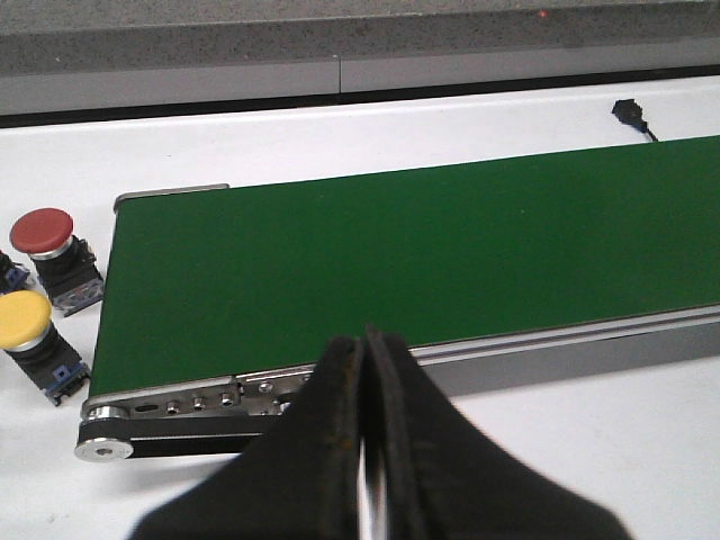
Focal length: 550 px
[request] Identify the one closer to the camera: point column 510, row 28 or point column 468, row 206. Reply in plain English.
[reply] point column 468, row 206
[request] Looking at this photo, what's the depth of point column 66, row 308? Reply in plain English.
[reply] 40.3 centimetres, roughly.
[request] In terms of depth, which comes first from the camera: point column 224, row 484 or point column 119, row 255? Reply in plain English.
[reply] It looks like point column 224, row 484 is nearer.
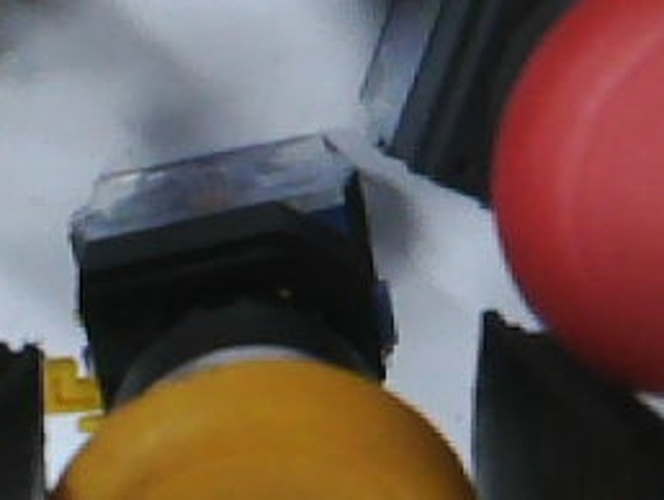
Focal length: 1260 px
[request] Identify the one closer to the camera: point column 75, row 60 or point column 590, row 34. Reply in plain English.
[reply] point column 590, row 34
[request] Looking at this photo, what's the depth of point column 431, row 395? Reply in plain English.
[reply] 19.0 centimetres, roughly.
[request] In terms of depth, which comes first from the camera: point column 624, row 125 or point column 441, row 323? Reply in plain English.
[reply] It looks like point column 624, row 125 is nearer.
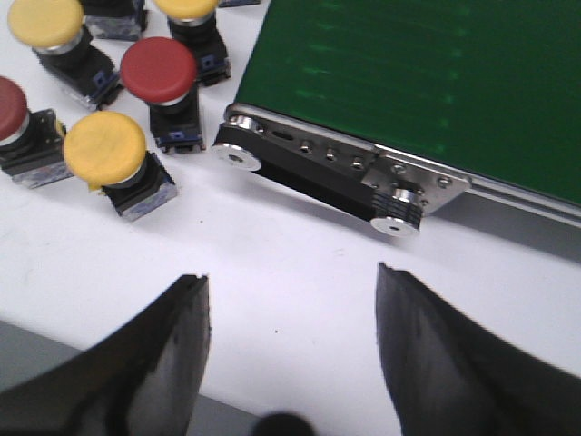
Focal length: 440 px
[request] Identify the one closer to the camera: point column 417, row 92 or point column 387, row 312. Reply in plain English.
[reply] point column 387, row 312
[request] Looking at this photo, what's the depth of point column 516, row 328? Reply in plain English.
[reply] 27.5 centimetres, roughly.
